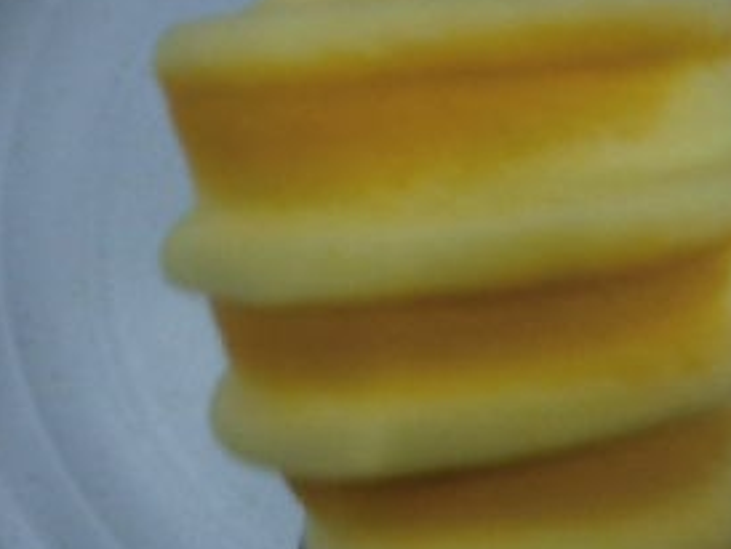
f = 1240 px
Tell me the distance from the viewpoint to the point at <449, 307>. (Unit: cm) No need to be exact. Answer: 11 cm
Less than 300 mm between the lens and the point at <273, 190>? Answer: Yes
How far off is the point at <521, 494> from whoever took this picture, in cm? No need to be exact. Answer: 12 cm
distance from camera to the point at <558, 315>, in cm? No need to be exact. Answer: 11 cm
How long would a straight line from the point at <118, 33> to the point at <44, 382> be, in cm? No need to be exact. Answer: 6 cm
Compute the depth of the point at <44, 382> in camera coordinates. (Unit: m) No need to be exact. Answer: 0.19 m
